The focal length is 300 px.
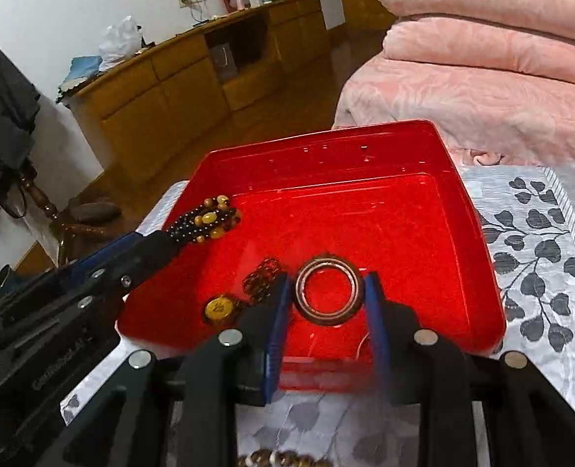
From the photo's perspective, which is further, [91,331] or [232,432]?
[91,331]

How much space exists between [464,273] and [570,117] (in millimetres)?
545

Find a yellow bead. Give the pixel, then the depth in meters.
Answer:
(229,306), 0.246 meters

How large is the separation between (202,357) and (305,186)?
0.285m

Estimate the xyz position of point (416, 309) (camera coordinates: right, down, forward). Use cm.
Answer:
(9.4, 5.8, 20.7)

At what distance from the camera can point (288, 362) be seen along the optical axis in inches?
5.62

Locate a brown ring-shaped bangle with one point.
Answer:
[326, 290]

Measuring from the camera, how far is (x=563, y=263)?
17.5 cm

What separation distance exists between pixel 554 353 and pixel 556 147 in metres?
0.511

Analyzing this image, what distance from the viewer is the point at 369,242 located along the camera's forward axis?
267 mm

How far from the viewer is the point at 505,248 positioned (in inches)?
8.24

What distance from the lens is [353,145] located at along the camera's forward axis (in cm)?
29.5

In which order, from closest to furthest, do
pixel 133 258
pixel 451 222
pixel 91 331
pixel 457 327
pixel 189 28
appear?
pixel 91 331, pixel 133 258, pixel 457 327, pixel 451 222, pixel 189 28

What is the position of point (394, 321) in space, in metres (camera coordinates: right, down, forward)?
(0.032, 0.028, 0.087)

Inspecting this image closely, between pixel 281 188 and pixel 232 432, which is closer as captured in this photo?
pixel 232 432

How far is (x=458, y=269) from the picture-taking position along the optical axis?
0.704ft

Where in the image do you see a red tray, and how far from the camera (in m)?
(426,200), 0.278 m

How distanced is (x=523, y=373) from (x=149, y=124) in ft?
5.436

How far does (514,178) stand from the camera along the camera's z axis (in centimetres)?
25.3

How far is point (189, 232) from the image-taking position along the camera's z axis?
0.156 metres
